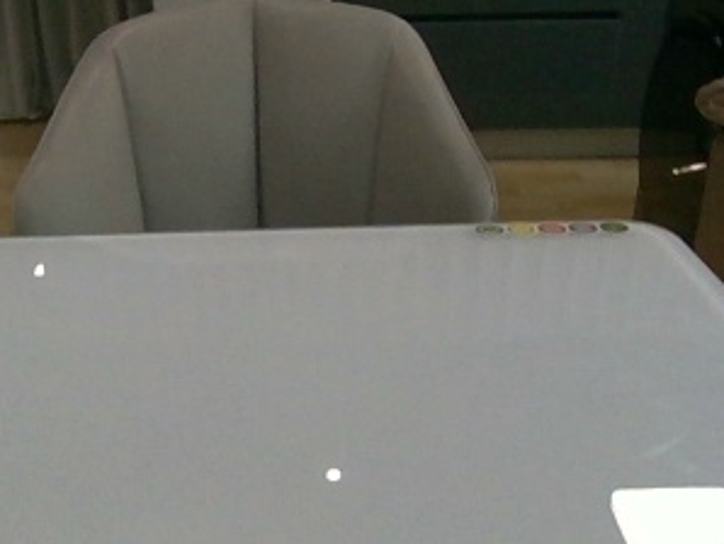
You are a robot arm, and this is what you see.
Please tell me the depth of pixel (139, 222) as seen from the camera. About 101 centimeters
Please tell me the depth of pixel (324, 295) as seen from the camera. About 78 centimeters
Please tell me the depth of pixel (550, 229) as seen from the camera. About 89 centimeters
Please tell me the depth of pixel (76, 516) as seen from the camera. About 51 centimeters
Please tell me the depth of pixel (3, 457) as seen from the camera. About 56 centimeters
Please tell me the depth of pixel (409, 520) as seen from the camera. About 52 centimeters
